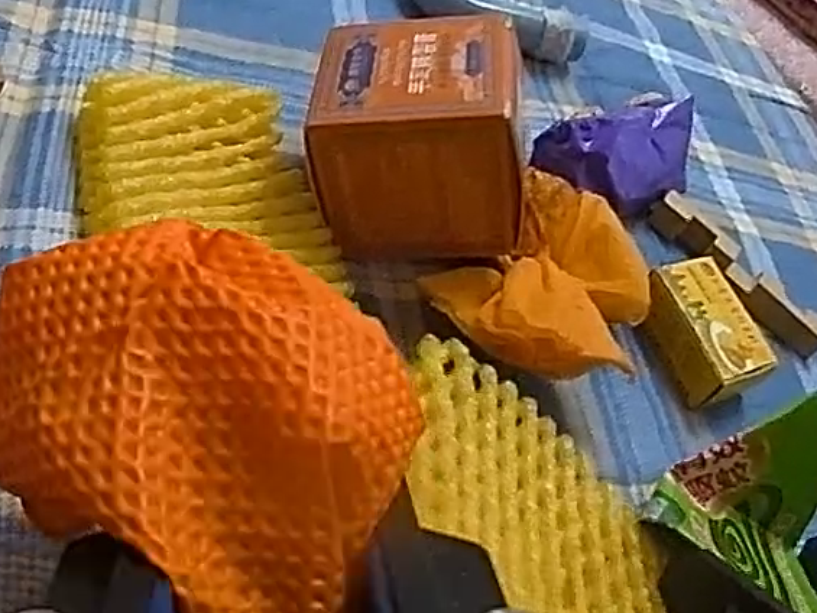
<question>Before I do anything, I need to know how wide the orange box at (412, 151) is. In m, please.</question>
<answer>0.048 metres.</answer>
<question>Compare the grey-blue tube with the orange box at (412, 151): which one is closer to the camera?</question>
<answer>The orange box.</answer>
